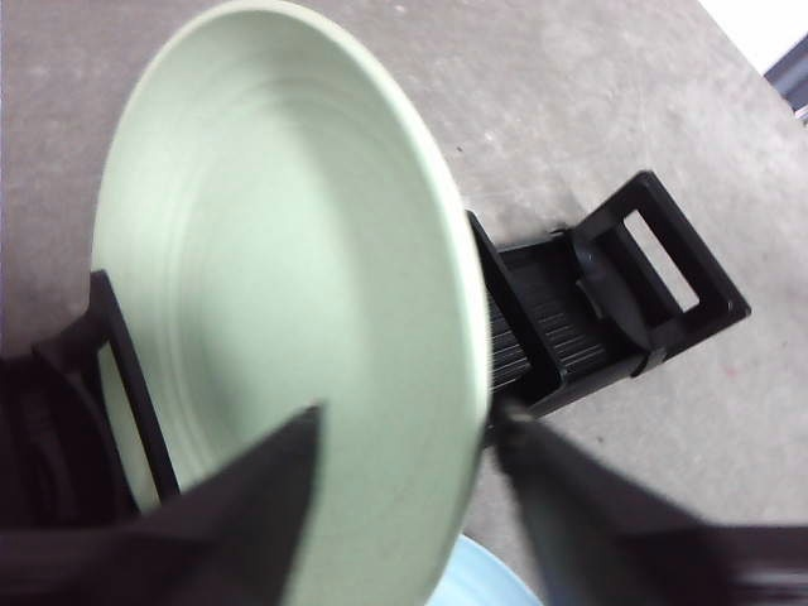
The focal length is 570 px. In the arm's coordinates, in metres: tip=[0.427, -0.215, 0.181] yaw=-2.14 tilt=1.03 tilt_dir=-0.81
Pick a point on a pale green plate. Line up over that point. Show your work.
Pale green plate: at (284, 246)
Where the gripper would land: (344, 492)
Error right in the picture ≈ -0.031 m
Error up in the picture ≈ 0.078 m
Picture right, in the arm's axes = (cos(yaw), sin(yaw)) = (cos(-2.14), sin(-2.14)) = (-0.539, -0.842)
Picture up, in the arm's axes = (-sin(yaw), cos(yaw)) = (0.842, -0.539)
Move = error right × picture right + error up × picture up = -0.031 × (-0.539, -0.842) + 0.078 × (0.842, -0.539) = (0.082, -0.016) m
Goal = tip + move = (0.427, -0.215) + (0.082, -0.016) = (0.509, -0.231) m
Distance to move = √(0.082² + (-0.016)²) = 0.084 m
Lined up before the move (within 0.02 m)? 0.084 ≥ 0.02, so no
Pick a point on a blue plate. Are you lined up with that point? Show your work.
Blue plate: at (477, 580)
Where the gripper would land: (344, 492)
Error right in the picture ≈ 0.096 m
Error up in the picture ≈ -0.002 m
Picture right, in the arm's axes = (cos(yaw), sin(yaw)) = (cos(-2.14), sin(-2.14)) = (-0.539, -0.842)
Picture up, in the arm's axes = (-sin(yaw), cos(yaw)) = (0.842, -0.539)
Move = error right × picture right + error up × picture up = 0.096 × (-0.539, -0.842) + (-0.002) × (0.842, -0.539) = (-0.053, -0.080) m
Goal = tip + move = (0.427, -0.215) + (-0.053, -0.080) = (0.374, -0.295) m
Distance to move = √((-0.053)² + (-0.080)²) = 0.096 m
Lined up (within 0.02 m)? 0.096 ≥ 0.02, so no
